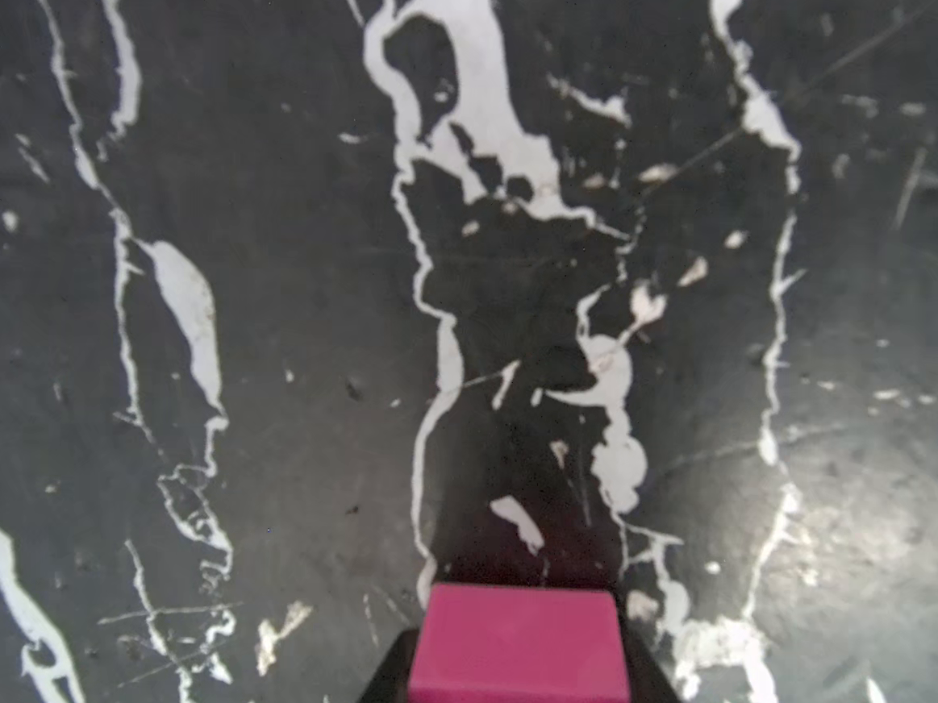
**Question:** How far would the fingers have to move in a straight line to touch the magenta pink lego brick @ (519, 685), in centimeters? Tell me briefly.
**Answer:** From the fingertips, the distance to the magenta pink lego brick @ (519, 685) comes to 1.9 centimeters.

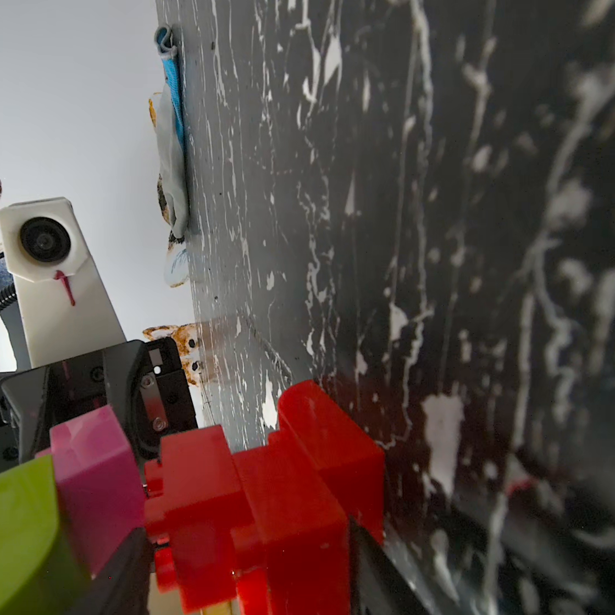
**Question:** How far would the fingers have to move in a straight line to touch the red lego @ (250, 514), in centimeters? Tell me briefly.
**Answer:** From the fingertips, the distance to the red lego @ (250, 514) comes to 1.4 centimeters.

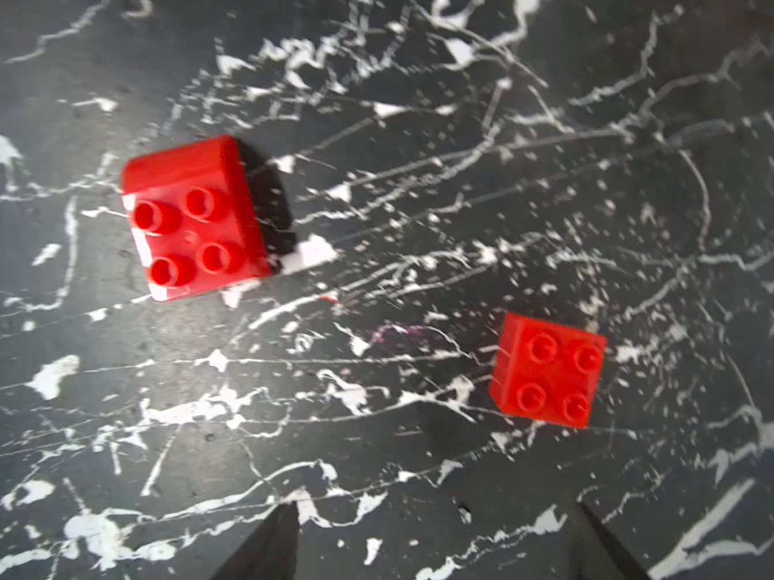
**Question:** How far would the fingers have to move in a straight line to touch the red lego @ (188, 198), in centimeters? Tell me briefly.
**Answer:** From the fingertips, the distance to the red lego @ (188, 198) comes to 11.2 centimeters.

